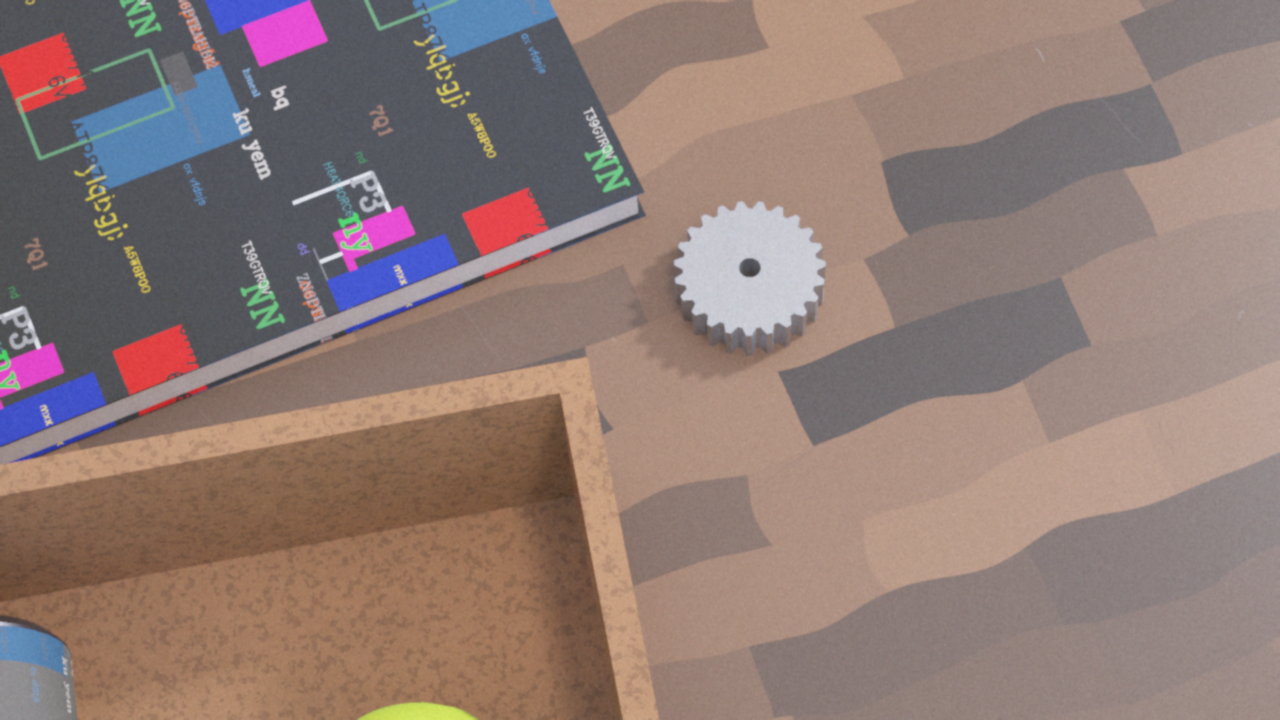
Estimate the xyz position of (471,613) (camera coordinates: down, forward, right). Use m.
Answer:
(0.074, 0.841, -0.049)

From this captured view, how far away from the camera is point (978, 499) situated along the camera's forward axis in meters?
0.854

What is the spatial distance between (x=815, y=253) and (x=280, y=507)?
180 millimetres

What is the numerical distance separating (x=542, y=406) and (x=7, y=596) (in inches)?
6.87

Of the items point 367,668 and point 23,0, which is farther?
point 23,0

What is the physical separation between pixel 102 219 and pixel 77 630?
130 mm

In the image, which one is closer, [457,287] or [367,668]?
[367,668]

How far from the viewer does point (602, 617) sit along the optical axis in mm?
774

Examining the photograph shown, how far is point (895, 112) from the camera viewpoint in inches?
35.89

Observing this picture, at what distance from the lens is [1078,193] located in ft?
2.942

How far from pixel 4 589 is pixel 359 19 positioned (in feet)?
0.698

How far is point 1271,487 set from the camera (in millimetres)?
852

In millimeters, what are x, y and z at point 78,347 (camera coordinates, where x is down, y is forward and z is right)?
(-4, 868, -169)

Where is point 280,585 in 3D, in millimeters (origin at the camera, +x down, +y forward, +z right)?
(66, 846, -105)

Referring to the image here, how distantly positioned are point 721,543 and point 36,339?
0.706 feet

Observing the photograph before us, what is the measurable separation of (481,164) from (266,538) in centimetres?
13.6

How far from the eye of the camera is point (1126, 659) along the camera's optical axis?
0.830 metres

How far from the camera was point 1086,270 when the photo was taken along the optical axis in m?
0.885

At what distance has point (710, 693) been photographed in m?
0.830

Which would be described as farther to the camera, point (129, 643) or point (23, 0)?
point (23, 0)

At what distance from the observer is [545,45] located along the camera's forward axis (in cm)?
90.8
